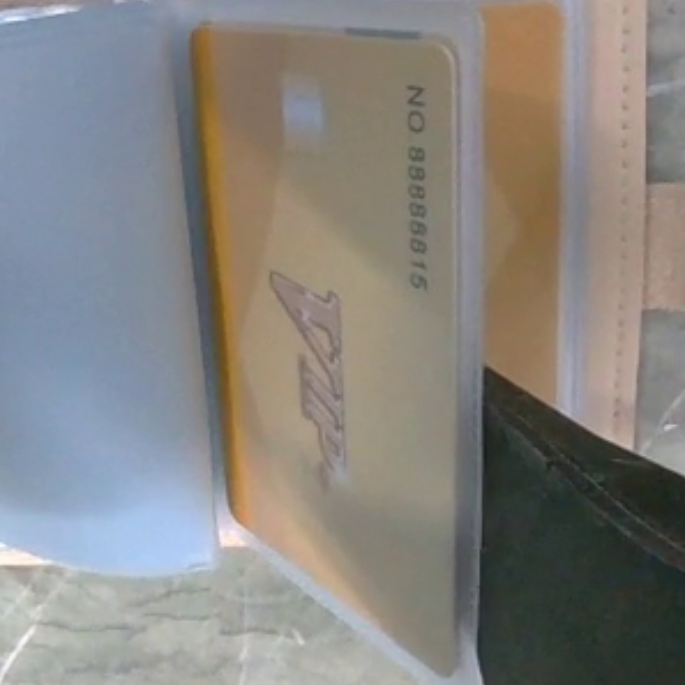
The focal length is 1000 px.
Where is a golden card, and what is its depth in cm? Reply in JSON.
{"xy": [324, 104], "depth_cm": 12.2}
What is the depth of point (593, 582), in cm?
8.9
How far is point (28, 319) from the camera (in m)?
0.133
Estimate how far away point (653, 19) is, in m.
0.155
